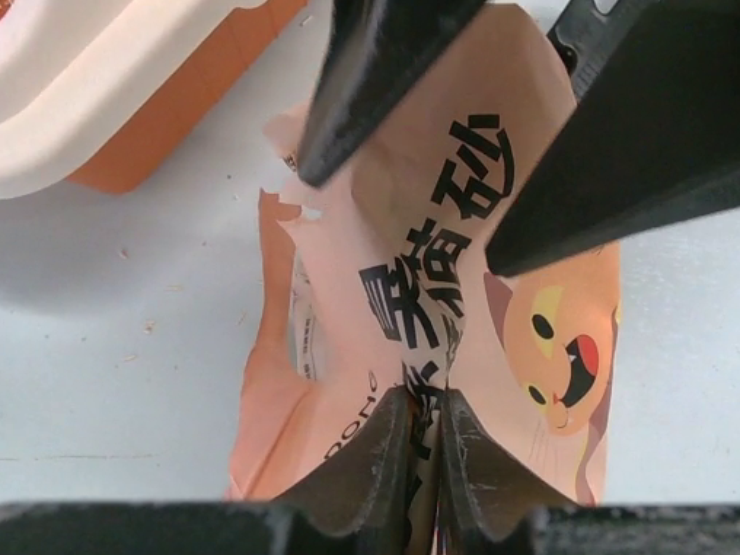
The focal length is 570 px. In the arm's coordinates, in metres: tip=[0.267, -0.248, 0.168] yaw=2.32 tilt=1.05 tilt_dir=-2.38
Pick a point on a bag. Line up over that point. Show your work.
Bag: at (375, 265)
Spot straight below the gripper: (423, 392)
Offset right in the image ≈ -0.011 m
Offset up in the image ≈ 0.031 m
Image right, in the arm's axes = (cos(yaw), sin(yaw)) = (cos(2.32), sin(2.32)) = (-0.681, 0.732)
Image up, in the arm's axes = (-sin(yaw), cos(yaw)) = (-0.732, -0.681)
Move = offset right * image right + offset up * image up = -0.011 * (-0.681, 0.732) + 0.031 * (-0.732, -0.681) = (-0.015, -0.029) m
Target = tip + move = (0.267, -0.248) + (-0.015, -0.029) = (0.252, -0.277) m
Length of the move = sqrt((-0.015)^2 + (-0.029)^2) = 0.033 m
Lined up before moving (within 0.02 m)? 0.033 >= 0.02, so no
